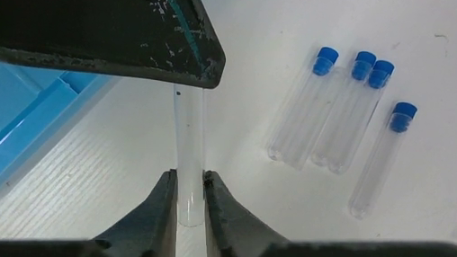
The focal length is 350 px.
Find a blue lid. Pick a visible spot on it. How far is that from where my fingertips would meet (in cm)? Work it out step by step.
Where the fingertips would meet: at (191, 178), depth ≈ 14.9 cm
Blue lid: at (382, 69), depth ≈ 23.4 cm
Ahead = object depth - fingertip depth = 23.4 - 14.9 = 8.5 cm
Right of the fingertips ≈ 12.7 cm
Down from the fingertips ≈ -6.3 cm
Straight-line distance = √(ahead² + right² + down²) = √(8.5² + 12.7² + (-6.3)²) = 16.5 cm
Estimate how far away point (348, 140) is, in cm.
23.6
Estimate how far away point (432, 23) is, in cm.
25.4
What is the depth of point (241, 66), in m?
0.24
